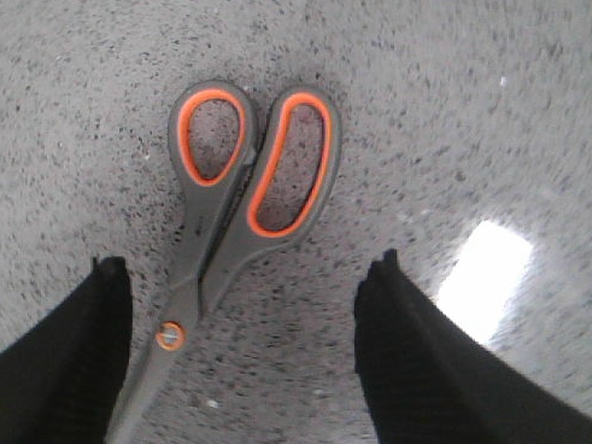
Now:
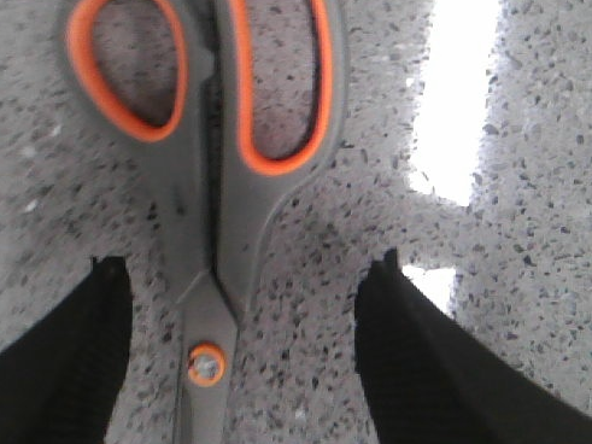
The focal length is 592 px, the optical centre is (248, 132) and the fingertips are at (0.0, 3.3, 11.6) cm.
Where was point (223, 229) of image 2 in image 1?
[217, 256]
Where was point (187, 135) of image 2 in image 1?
[220, 191]
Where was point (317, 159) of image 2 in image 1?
[287, 238]
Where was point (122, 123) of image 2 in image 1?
[187, 168]
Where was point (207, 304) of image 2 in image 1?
[186, 299]
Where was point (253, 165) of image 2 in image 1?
[250, 225]
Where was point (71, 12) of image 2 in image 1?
[187, 96]
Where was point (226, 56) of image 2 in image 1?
[262, 156]
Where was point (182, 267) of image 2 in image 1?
[182, 269]
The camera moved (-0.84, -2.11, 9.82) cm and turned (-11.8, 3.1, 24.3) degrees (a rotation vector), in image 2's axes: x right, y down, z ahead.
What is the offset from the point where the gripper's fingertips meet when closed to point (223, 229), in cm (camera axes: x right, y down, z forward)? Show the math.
Same point in image 1: (217, 256)
Lens distortion: small
Without the rotation = (217, 256) rotated by (11.8, -3.1, -24.3) degrees = (214, 144)
Disparity in y = 144 - 229 = -85 px
Pixels from centre = 144 - 132 = 12 px
Depth = (focal length × move down - pixels from centre × move ahead) / disparity = (592 × (-2.11) - 12 × 9.82) / (-85) = (-1249.12 - 117.84) / (-85) = -1366.96 / (-85) = 16.1 cm
Right of the camera = (x - centre x) × depth / focal length = (223 - 248) × 16.1 / 592 = -0.7 cm
Down from the camera = (y - centre y) × depth / focal length = (229 - 132) × 16.1 / 592 = 2.6 cm
Offset = (right, down, depth) - fingertips = (-0.7, 2.6, 16.1) - (0.0, 3.3, 11.6) = (-0.7, -0.7, 4.5) cm
Would closing now pinch that exact spot? no
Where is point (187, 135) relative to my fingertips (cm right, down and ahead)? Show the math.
Same point in image 1: (220, 191)
Lens distortion: small
Without the rotation = (220, 191) rotated by (11.8, -3.1, -24.3) degrees = (190, 85)
Disparity in y = 85 - 135 = -50 px
Pixels from centre = 85 - 132 = -47 px
Depth = (focal length × move down - pixels from centre × move ahead) / disparity = (592 × (-2.11) - (-47) × 9.82) / (-50) = (-1249.12 - (-461.54)) / (-50) = -787.58 / (-50) = 15.8 cm
Right of the camera = (x - centre x) × depth / focal length = (187 - 248) × 15.8 / 592 = -1.6 cm
Down from the camera = (y - centre y) × depth / focal length = (135 - 132) × 15.8 / 592 = 0.1 cm
Offset = (right, down, depth) - fingertips = (-1.6, 0.1, 15.8) - (0.0, 3.3, 11.6) = (-1.6, -3.2, 4.2) cm
Would closing now pinch that exact spot? no
